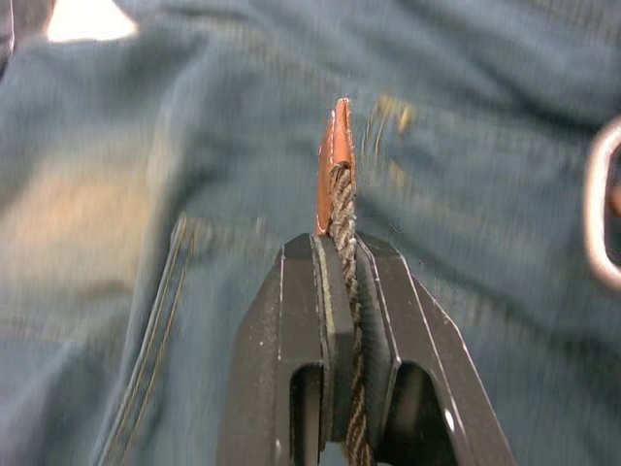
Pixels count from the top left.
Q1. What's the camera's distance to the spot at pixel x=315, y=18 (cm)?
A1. 20.0

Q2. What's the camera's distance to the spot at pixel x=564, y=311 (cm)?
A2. 12.3

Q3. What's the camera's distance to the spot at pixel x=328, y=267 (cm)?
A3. 7.1

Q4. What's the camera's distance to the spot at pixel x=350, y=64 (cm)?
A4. 18.4

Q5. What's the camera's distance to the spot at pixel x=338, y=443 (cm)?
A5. 6.6

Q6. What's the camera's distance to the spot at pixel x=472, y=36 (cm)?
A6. 16.1

